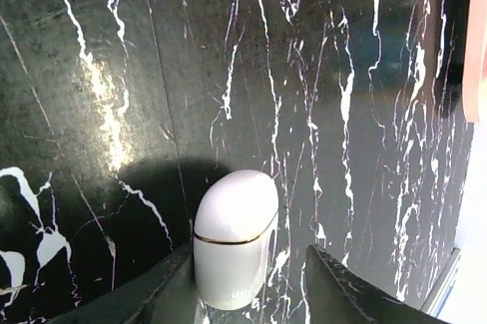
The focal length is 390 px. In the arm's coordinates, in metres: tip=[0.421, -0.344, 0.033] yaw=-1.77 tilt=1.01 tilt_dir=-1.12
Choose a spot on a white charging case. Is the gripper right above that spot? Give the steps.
White charging case: at (238, 214)
Where the gripper would land: (212, 234)
Error right in the picture: about -0.020 m (measured in the arm's xy plane; from this camera angle, the point appears right of the landing spot)
Error up in the picture: about 0.023 m
Picture right, in the arm's axes = (cos(yaw), sin(yaw)) = (cos(-1.77), sin(-1.77)) = (-0.198, -0.980)
Picture up, in the arm's axes = (-sin(yaw), cos(yaw)) = (0.980, -0.198)
Move = error right * picture right + error up * picture up = -0.020 * (-0.198, -0.980) + 0.023 * (0.980, -0.198) = (0.026, 0.015) m
Target = tip + move = (0.421, -0.344) + (0.026, 0.015) = (0.447, -0.329) m
Distance to move = sqrt(0.026^2 + 0.015^2) = 0.030 m
Lined up (within 0.02 m)? 0.030 >= 0.02, so no
